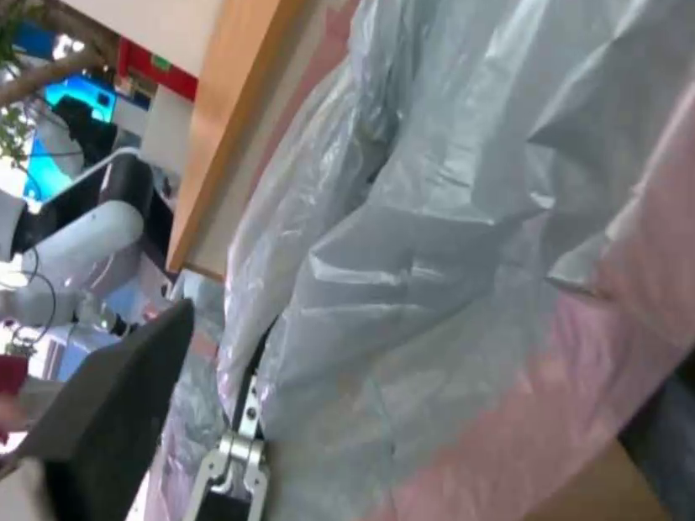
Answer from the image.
### distance from camera to pixel <117, 204>?
(A) 0.67 m
(B) 1.37 m
B

### how far away is pixel <50, 213> from pixel <244, 149>
(A) 2.87 m
(B) 1.33 m
(C) 6.22 m
B

### Measure pixel <26, 297> to pixel <170, 43>, straight line.
(A) 0.96 m
(B) 1.91 m
A

### What's the distance to pixel <55, 126> from the camera position?
(A) 2.26 m
(B) 3.17 m
(C) 1.14 m
(D) 1.61 m
D

